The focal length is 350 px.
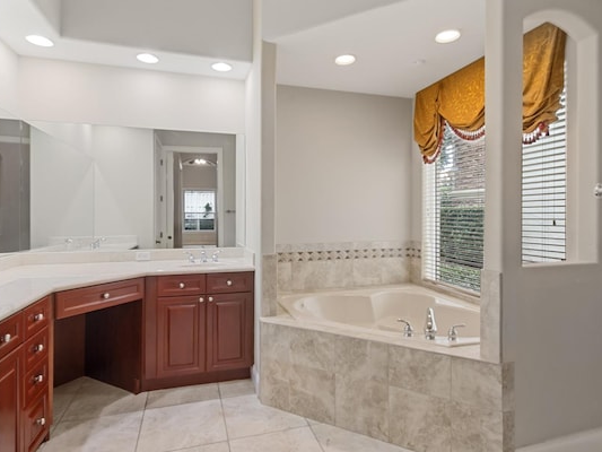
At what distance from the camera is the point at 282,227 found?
3.14 metres

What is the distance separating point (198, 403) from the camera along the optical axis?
2.34m

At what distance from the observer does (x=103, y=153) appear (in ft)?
9.28

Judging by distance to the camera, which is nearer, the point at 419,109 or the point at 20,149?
the point at 20,149

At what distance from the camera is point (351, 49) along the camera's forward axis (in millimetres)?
2417

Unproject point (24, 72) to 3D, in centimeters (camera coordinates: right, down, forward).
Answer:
(-207, -114, 259)

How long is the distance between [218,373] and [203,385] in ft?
0.43

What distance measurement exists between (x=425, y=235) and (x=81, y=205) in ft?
9.83

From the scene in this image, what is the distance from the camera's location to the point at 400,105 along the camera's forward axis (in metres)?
3.42

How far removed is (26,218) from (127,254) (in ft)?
2.36

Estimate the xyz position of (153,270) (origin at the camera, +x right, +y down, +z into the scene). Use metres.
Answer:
(-1.04, 0.31, 2.47)

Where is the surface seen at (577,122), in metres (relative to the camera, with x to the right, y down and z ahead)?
(1.50, -0.56, 1.91)

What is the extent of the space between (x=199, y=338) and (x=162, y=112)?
73.1 inches

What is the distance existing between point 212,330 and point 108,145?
1.71 metres

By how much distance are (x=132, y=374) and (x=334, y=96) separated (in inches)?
111

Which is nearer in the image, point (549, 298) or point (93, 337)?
point (549, 298)

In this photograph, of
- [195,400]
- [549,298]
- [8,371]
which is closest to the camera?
[8,371]

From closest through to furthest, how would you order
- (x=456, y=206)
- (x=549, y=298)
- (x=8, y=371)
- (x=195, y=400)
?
(x=8, y=371) → (x=549, y=298) → (x=195, y=400) → (x=456, y=206)

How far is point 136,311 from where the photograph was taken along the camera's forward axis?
245 centimetres

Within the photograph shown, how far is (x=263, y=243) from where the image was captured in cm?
234

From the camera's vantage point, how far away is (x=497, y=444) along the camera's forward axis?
1662 millimetres

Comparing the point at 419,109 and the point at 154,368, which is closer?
the point at 154,368

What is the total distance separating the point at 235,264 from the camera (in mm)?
2725
